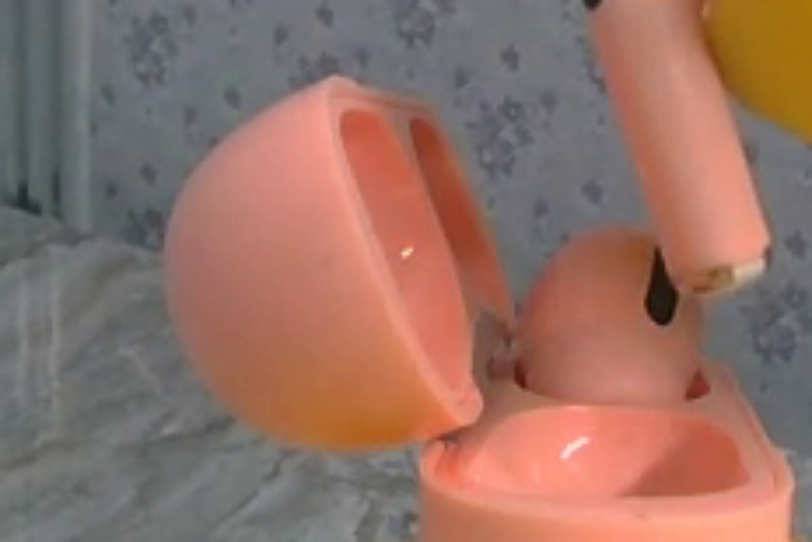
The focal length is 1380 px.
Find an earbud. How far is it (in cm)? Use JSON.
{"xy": [610, 330], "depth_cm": 7.6}
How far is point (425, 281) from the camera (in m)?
0.077
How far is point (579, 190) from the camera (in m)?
0.786
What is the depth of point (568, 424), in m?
0.074
